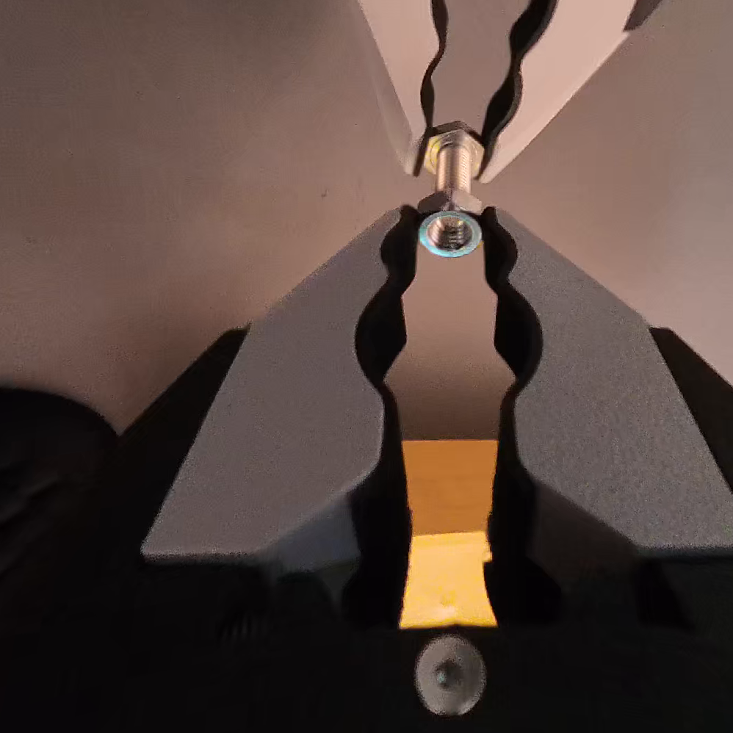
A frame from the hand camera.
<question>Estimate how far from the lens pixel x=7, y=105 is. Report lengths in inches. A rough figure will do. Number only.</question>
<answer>9</answer>
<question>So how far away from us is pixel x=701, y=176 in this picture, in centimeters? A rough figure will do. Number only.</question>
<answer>30</answer>
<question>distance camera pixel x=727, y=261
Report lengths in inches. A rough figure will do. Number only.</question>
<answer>13</answer>
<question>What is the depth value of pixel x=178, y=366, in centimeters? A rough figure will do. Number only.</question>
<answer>28</answer>
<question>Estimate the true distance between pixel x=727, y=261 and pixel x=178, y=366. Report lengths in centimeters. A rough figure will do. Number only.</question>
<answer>31</answer>
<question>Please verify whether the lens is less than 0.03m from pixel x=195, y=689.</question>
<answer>No</answer>
